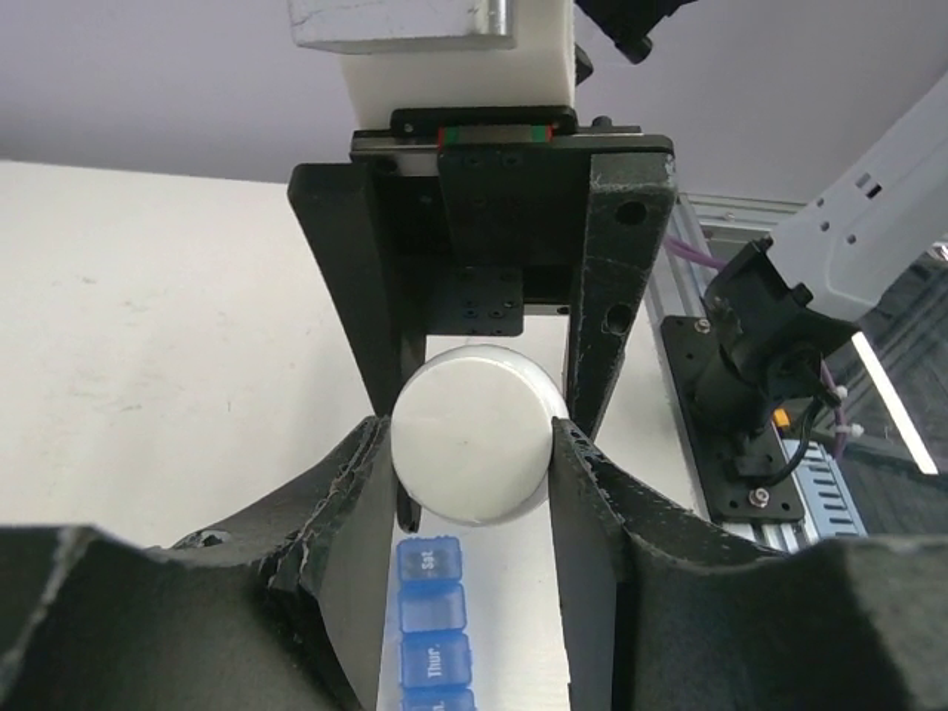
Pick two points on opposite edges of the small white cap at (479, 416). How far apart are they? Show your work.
Real span ≈ 4.2 cm
Endpoints: (453, 519), (497, 347)
Apparent span = sqrt((497 - 453)^2 + (519 - 347)^2) = 178 px
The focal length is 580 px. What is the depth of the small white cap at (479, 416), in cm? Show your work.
Distance = focal length * real span / apparent span = 580 * 4.2 / 178 = 13.7 cm
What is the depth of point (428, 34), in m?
0.106
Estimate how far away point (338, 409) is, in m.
0.439
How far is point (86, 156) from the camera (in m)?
0.625
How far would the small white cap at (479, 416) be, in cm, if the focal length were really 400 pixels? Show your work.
Distance = focal length * real span / apparent span = 400 * 4.2 / 178 = 9.4 cm
